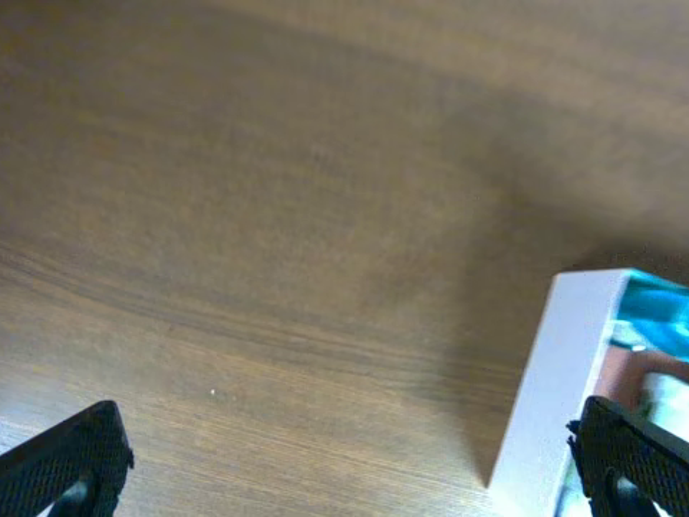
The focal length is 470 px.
- Depth reading at the spot at pixel x=221, y=197?
- I'd say 38.5 centimeters.
- For this image, is the spot at pixel x=246, y=208 less than 20 centimeters away from the camera? True or false?
- False.
- Work out how far the spot at pixel x=246, y=208 is from the spot at pixel x=662, y=240.
- It's about 35.9 centimeters.
